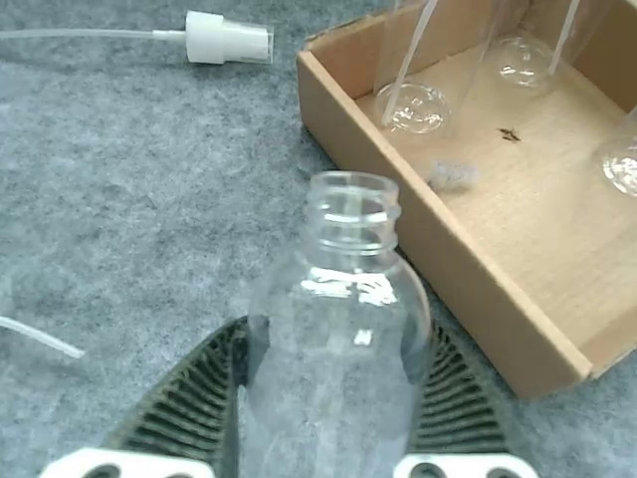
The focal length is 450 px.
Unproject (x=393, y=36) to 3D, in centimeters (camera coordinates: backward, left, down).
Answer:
(-20.4, -2.9, -9.2)

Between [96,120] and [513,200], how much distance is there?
0.194m

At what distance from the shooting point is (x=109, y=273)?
6.96 inches

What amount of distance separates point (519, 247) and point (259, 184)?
0.376 feet

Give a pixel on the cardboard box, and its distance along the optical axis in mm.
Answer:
[438, 259], 160 mm

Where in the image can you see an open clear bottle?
(353, 214)

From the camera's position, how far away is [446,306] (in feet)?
0.581

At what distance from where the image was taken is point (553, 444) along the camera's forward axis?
0.156 metres

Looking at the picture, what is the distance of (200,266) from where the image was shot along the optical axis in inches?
7.08

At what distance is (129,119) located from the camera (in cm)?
21.2

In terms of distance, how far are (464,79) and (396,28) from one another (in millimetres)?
51

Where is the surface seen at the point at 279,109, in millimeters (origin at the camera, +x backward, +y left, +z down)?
(-219, 25, -64)

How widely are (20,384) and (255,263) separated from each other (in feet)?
0.300

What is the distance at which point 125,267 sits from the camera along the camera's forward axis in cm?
17.8

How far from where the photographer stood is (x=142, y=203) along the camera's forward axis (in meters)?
0.191

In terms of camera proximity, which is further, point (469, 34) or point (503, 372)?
point (469, 34)

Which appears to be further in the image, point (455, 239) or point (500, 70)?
point (500, 70)

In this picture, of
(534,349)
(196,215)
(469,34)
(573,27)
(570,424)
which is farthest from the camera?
(469,34)

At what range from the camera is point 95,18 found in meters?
0.242
